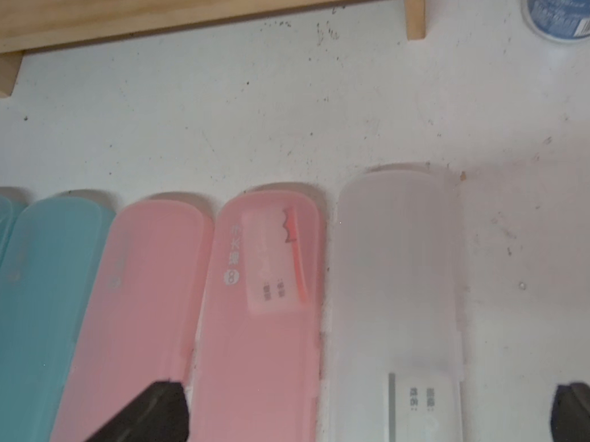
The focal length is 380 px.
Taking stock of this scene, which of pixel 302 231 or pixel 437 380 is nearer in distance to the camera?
pixel 437 380

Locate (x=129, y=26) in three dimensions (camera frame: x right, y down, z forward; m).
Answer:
(-0.118, -0.136, 0.305)

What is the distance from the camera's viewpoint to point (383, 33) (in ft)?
0.983

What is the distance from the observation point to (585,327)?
0.665 feet

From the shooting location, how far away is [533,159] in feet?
0.770

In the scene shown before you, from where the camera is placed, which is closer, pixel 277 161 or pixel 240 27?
pixel 277 161

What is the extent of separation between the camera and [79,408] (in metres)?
0.295

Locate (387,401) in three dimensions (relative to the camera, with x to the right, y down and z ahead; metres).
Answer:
(0.058, 0.102, 0.235)

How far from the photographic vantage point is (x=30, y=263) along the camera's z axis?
1.090 ft

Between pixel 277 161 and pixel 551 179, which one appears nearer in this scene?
pixel 551 179

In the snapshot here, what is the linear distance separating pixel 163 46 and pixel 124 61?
38 mm

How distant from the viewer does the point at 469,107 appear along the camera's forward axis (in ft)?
0.852

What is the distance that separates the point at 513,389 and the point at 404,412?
0.066 meters

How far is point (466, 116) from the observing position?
0.848 feet

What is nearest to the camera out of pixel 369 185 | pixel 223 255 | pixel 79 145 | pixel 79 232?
pixel 369 185

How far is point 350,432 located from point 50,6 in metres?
0.357

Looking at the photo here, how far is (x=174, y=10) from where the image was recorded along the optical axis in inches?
11.23

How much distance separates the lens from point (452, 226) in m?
0.244

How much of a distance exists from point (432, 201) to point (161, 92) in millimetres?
251

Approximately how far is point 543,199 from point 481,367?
0.109 meters

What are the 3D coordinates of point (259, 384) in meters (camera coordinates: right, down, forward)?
(-0.018, 0.094, 0.257)

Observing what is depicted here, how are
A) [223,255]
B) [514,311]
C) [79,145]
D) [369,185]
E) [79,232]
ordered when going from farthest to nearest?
[79,145] > [79,232] > [223,255] > [369,185] > [514,311]

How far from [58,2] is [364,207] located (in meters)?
0.274
